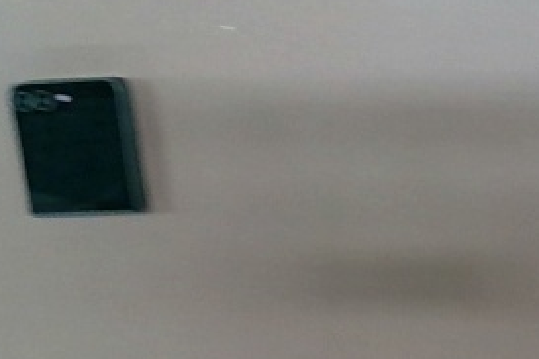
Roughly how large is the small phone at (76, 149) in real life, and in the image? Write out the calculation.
Physical span ≈ 7.9 cm
Edge pixels: (67, 82), (86, 212)
Span in the image = sqrt((86 - 67)^2 + (212 - 82)^2) = 131 px
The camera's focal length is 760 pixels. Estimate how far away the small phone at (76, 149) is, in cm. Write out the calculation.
Distance from the camera = focal length * physical span / span in the image = 760 * 7.9 / 131 = 45.8 cm
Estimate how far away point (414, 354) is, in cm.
48.7
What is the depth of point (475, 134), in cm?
44.1
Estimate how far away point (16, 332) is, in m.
0.514
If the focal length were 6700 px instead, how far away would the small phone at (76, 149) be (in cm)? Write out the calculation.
Distance from the camera = focal length * physical span / span in the image = 6700 * 7.9 / 131 = 404.0 cm
